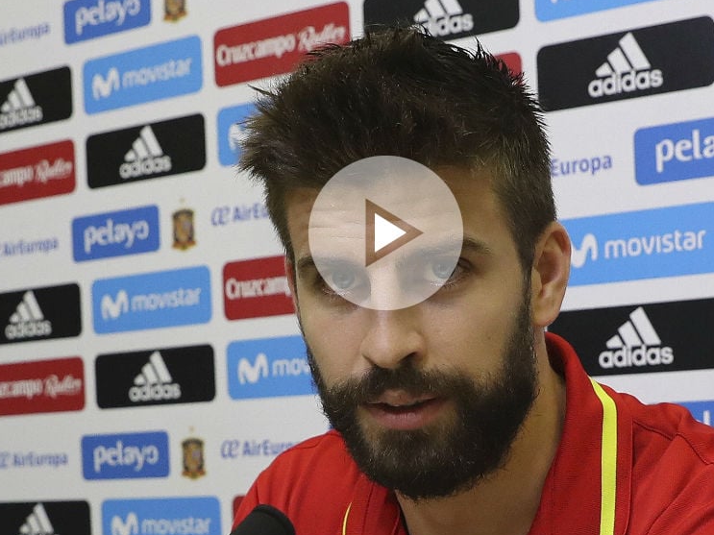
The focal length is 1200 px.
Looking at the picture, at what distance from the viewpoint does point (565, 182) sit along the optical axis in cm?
185

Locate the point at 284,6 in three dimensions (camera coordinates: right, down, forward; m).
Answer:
(-0.13, -0.47, 2.18)

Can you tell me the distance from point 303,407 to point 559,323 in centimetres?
52

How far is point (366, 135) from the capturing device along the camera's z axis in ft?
3.54

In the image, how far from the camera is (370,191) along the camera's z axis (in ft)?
3.59

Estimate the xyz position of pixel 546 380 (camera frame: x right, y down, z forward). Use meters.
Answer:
(0.19, 0.11, 1.21)

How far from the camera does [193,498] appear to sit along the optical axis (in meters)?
2.26

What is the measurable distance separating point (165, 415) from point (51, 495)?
36 cm

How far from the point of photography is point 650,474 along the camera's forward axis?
3.70ft

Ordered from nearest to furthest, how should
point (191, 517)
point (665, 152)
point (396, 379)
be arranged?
point (396, 379)
point (665, 152)
point (191, 517)

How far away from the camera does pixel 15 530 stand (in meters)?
2.54

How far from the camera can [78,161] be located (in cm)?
245

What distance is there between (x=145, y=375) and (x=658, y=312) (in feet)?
3.39

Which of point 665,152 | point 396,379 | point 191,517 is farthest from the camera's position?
point 191,517

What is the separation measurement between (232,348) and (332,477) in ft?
2.95

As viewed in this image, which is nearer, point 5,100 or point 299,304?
point 299,304

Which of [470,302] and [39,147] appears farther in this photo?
[39,147]

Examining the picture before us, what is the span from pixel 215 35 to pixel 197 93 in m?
0.12

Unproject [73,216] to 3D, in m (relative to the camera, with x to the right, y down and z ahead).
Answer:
(-0.58, -0.10, 2.45)

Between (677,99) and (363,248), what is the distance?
85 cm

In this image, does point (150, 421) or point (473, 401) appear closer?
point (473, 401)

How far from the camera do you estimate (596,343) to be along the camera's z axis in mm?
1819

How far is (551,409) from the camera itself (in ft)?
3.96
